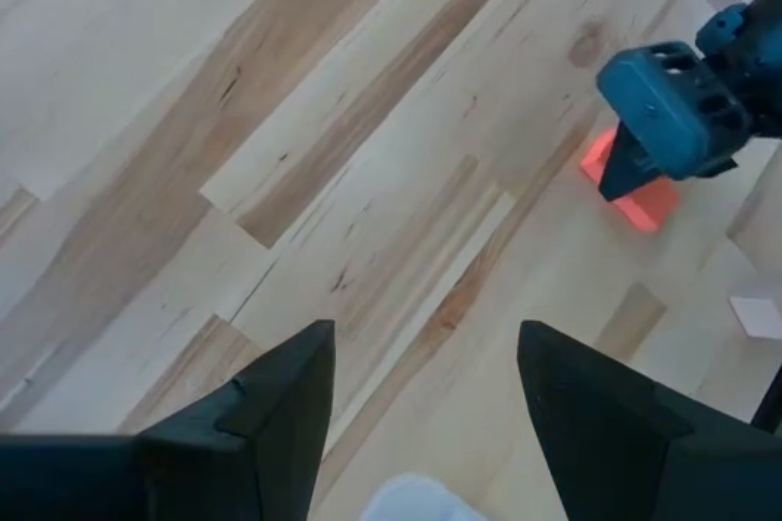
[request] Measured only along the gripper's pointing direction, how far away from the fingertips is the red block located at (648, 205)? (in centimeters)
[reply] 18.7 cm
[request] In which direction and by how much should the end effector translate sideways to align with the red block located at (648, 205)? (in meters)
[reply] right: 0.145 m
